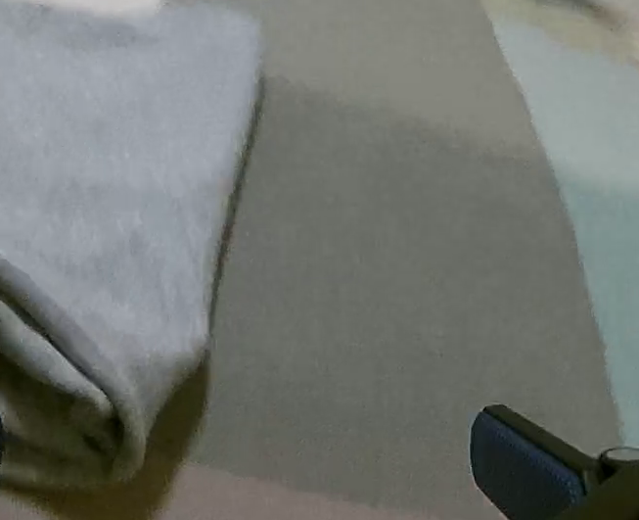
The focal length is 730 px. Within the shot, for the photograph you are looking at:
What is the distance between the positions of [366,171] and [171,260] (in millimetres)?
136

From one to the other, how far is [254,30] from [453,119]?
4.91 inches

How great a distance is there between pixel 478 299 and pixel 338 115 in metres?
0.134

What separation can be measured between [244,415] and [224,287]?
0.180ft

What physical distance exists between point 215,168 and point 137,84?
0.210 feet

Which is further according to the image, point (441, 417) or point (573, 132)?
point (573, 132)

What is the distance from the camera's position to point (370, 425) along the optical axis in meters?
0.225

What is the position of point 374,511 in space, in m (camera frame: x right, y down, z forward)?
(0.017, 0.073, 0.202)

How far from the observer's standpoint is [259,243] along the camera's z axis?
27.6 cm

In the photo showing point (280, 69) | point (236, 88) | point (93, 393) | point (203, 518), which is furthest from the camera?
point (280, 69)

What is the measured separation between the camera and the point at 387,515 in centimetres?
20.2

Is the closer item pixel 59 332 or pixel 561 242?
pixel 59 332

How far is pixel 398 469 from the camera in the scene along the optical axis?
0.216 meters

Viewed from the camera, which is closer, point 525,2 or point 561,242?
point 561,242

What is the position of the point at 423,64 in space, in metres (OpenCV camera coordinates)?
(0.069, -0.127, 0.460)

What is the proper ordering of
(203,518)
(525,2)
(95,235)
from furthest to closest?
(525,2) → (95,235) → (203,518)

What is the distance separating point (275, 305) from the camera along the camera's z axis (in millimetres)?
253

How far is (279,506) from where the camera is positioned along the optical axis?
7.66 inches

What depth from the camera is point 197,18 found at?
1.173 feet

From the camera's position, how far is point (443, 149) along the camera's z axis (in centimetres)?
37.6

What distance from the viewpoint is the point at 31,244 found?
0.212 meters

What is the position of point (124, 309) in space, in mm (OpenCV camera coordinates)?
(-56, 14, 203)

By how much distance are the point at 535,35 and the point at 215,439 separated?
1.660ft
